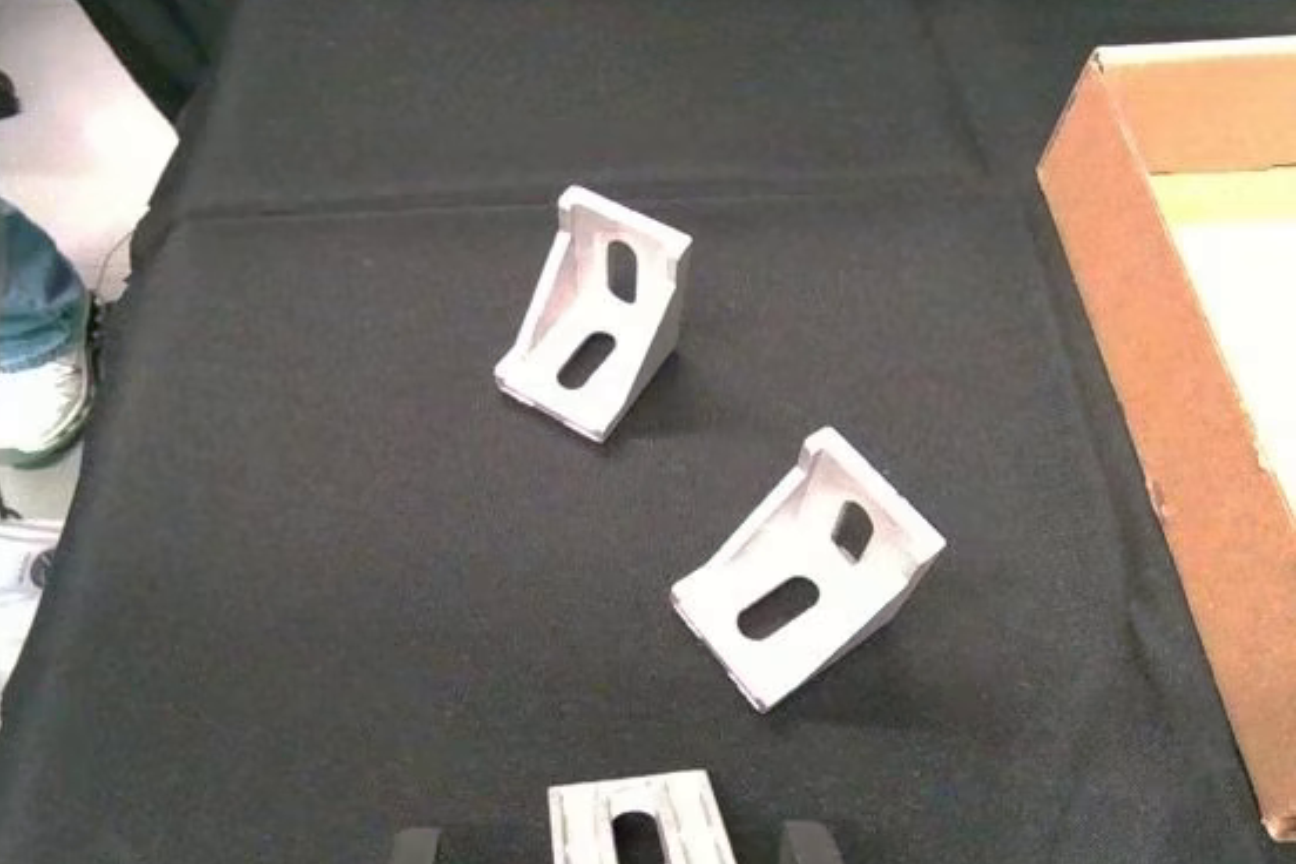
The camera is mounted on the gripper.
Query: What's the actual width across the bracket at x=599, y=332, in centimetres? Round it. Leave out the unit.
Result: 4
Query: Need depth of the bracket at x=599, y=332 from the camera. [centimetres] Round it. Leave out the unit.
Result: 26
